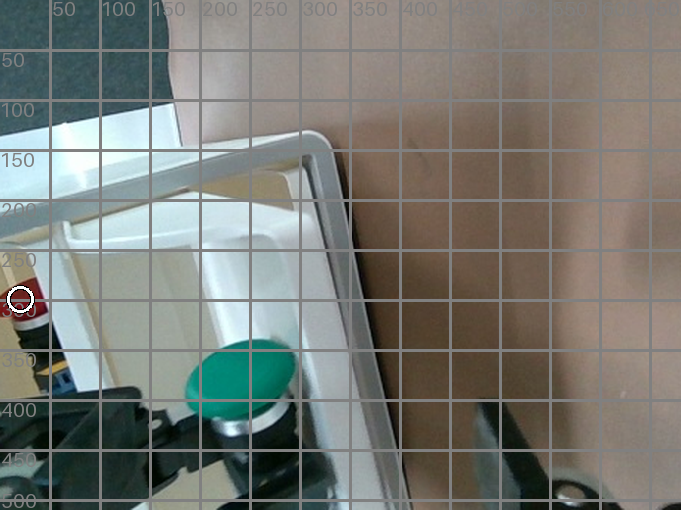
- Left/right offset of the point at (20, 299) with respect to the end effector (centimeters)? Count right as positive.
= -15.7
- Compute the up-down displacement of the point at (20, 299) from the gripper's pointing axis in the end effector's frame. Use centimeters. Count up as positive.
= 0.4
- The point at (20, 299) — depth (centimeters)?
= 29.9
